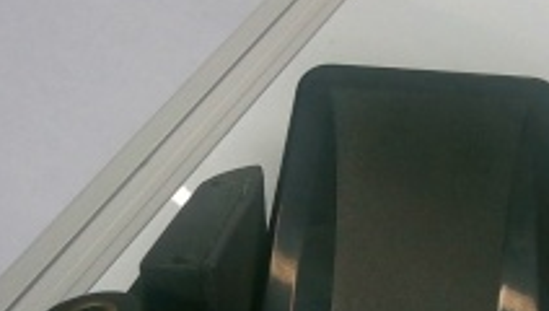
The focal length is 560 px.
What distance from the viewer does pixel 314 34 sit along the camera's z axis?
152 mm

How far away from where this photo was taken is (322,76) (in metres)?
0.107

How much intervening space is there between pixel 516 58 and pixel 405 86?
0.059m

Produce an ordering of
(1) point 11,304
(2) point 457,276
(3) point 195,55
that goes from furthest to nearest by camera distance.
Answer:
(3) point 195,55 > (1) point 11,304 > (2) point 457,276

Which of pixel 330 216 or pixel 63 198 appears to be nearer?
pixel 330 216

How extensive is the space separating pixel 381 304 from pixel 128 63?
0.382 feet

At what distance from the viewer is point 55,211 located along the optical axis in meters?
0.149

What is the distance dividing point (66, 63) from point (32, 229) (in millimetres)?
52

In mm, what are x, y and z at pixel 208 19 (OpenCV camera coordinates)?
(-18, -39, 175)

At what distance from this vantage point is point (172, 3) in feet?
0.593

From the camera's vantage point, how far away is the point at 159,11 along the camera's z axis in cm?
18.0

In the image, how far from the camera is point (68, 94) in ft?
0.553

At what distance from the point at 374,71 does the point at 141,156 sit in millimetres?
70

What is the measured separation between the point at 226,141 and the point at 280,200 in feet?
0.163

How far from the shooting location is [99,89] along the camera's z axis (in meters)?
0.167

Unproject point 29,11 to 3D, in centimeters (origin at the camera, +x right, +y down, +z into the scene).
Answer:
(-7.1, -4.2, 18.8)

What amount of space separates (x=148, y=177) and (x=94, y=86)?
1.51 inches

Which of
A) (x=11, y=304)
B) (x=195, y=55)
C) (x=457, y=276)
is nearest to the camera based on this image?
(x=457, y=276)

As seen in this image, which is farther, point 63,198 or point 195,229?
point 63,198

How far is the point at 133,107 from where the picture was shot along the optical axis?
16.2cm

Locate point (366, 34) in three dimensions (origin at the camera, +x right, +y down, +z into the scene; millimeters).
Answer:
(25, -32, 151)

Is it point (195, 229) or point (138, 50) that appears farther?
point (138, 50)

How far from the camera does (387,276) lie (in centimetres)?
8.2
